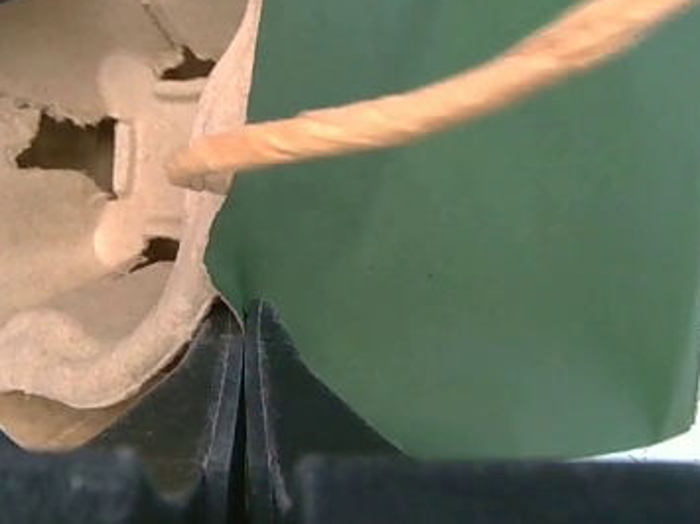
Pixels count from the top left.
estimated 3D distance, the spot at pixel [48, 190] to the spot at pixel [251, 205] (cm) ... 7.0
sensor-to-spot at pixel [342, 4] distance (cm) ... 15.7
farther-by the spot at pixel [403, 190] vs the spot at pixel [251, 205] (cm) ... 3.3
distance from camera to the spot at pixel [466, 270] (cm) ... 19.0
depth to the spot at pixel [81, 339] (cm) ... 15.2
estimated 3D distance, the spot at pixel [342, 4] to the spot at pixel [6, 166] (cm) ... 8.4
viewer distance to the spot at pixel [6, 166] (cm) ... 16.9
